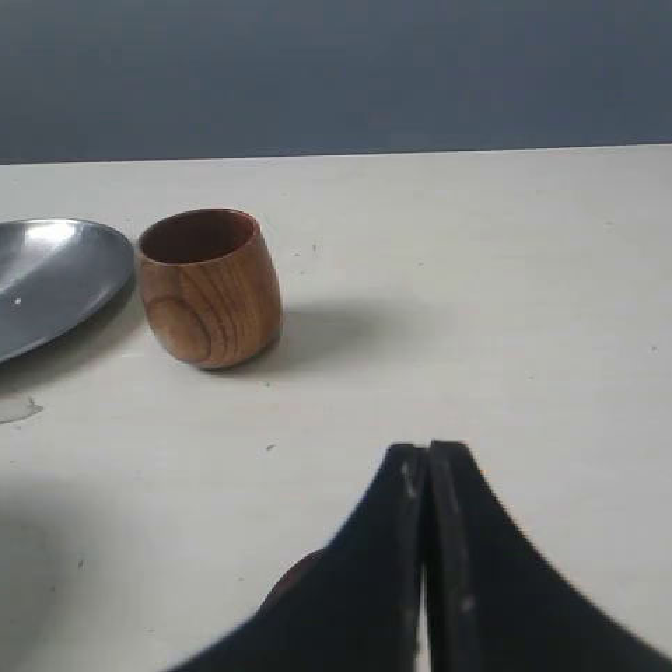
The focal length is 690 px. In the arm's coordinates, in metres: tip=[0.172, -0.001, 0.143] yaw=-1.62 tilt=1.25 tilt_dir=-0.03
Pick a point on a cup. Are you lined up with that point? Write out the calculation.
Cup: at (206, 276)
Spot straight below the gripper: below the picture
Error right in the picture ≈ -0.120 m
Error up in the picture ≈ 0.216 m
Picture right, in the arm's axes = (cos(yaw), sin(yaw)) = (cos(-1.62), sin(-1.62)) = (-0.049, -0.999)
Picture up, in the arm's axes = (-sin(yaw), cos(yaw)) = (0.999, -0.049)
Move = error right × picture right + error up × picture up = -0.120 × (-0.049, -0.999) + 0.216 × (0.999, -0.049) = (0.222, 0.109) m
New position = tip + move = (0.172, -0.001) + (0.222, 0.109) = (0.394, 0.108) m
Distance to move = √(0.222² + 0.109²) = 0.247 m
Lined up (within 0.02 m)? 0.247 ≥ 0.02, so no
